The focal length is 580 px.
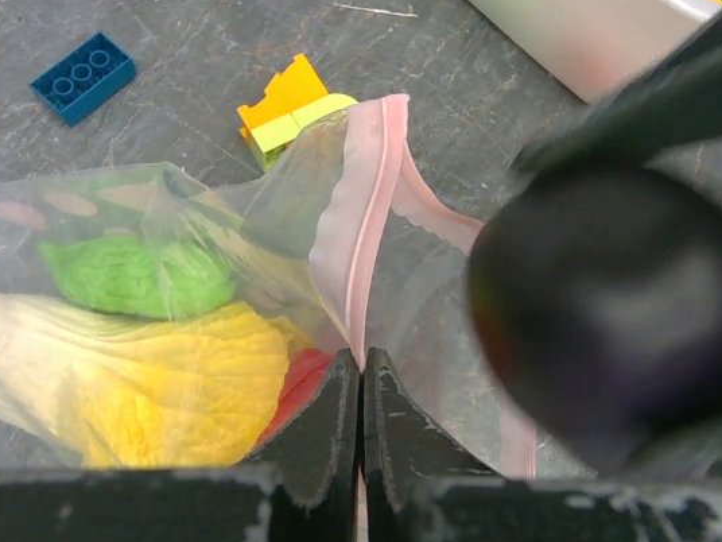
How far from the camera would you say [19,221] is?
0.393 m

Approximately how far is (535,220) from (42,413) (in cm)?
30.3

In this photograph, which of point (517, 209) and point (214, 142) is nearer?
point (517, 209)

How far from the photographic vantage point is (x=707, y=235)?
0.127m

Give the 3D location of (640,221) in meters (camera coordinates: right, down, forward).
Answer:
(0.063, -0.011, 0.130)

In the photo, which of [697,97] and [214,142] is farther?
[214,142]

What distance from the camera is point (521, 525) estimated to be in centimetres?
3.1

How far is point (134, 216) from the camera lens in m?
0.398

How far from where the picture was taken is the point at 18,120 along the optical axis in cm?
41.5

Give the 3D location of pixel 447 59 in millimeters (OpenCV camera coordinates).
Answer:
(71, -172, 479)

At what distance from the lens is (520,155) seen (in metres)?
0.155

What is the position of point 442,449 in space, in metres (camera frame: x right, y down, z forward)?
(0.012, 0.026, 0.084)

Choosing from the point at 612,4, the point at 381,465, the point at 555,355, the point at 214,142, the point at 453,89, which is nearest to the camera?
the point at 381,465

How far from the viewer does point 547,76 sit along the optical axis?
489 mm

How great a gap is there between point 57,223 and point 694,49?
1.260ft

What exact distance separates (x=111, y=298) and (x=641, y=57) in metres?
0.382

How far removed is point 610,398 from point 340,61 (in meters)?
0.393

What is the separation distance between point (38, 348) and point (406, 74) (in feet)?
1.077

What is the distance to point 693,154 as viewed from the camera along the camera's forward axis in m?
0.490

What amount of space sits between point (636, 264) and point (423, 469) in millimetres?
77

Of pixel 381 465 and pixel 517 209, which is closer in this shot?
pixel 381 465

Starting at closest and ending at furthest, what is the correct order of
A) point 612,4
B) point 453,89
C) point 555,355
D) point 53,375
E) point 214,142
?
1. point 555,355
2. point 53,375
3. point 612,4
4. point 214,142
5. point 453,89

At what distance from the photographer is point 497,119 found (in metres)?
0.470
